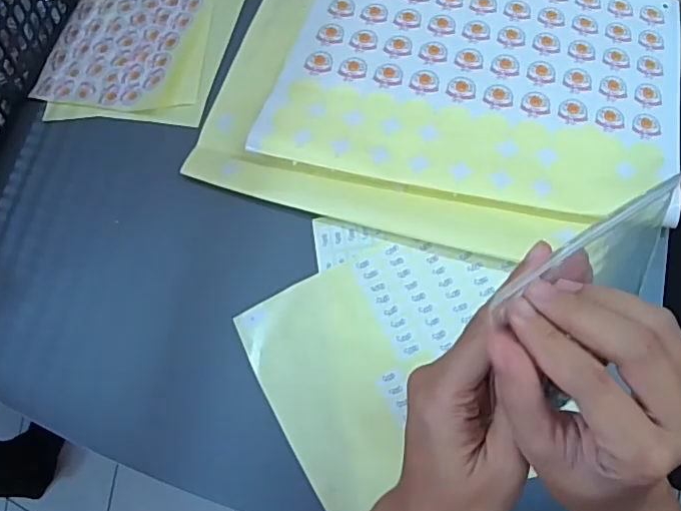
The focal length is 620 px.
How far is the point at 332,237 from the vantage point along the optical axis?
0.454 metres

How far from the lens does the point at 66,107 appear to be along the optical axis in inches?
21.01

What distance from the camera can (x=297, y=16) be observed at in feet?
1.701

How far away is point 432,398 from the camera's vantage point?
23.1cm

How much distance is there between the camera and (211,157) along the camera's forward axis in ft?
1.588

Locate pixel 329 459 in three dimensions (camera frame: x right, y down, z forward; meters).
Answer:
(-0.013, 0.139, 0.408)

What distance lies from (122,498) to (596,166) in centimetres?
133.4

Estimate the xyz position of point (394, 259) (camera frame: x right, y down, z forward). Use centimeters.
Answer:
(3.9, 0.2, 44.2)

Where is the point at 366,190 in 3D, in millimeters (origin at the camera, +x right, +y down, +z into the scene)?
(19, -47, 455)

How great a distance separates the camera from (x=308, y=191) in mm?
463

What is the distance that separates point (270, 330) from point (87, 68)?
31.7 cm

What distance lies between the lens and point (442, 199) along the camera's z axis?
1.446 ft

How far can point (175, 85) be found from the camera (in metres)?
0.518

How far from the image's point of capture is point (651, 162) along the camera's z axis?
41.6 centimetres
